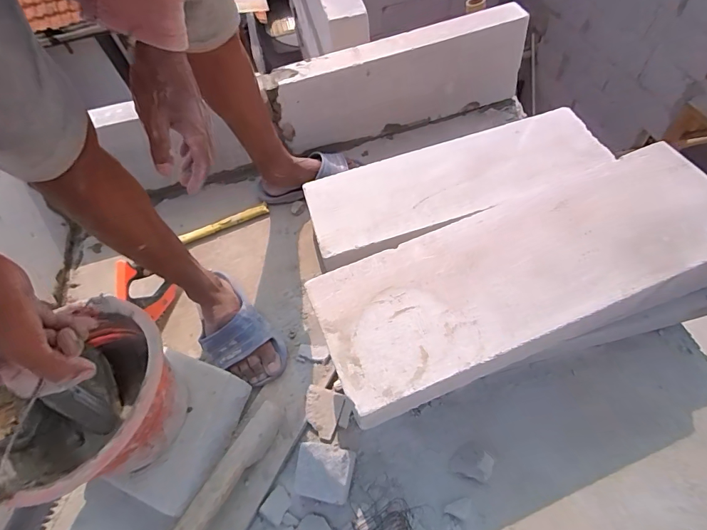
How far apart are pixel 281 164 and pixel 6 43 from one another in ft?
1.644

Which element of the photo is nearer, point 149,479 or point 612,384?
point 149,479

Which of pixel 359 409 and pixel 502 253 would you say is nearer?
pixel 359 409

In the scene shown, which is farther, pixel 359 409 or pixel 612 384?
pixel 612 384

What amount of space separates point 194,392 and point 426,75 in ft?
2.670

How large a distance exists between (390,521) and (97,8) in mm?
695

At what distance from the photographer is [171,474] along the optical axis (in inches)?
22.41

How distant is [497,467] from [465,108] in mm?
816

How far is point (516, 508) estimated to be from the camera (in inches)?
22.69

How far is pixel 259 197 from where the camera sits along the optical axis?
96.9 cm

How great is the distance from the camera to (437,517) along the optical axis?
1.843 ft

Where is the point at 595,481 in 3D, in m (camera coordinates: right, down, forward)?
(0.364, 0.325, 0.583)

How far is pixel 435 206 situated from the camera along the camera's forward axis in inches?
28.91

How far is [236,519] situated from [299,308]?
35.3 cm

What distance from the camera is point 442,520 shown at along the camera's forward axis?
0.559 metres

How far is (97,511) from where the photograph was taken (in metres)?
0.627

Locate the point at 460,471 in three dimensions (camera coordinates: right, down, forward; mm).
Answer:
(159, 308, 585)

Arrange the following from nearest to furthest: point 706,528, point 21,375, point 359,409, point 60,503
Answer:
point 21,375 → point 359,409 → point 706,528 → point 60,503

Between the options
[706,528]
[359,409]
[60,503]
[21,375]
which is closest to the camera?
[21,375]

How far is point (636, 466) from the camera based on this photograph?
1.928ft

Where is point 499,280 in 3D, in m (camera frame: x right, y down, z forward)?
(0.196, 0.020, 0.526)

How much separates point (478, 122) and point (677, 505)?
84.1 centimetres

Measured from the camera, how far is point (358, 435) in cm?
64.6
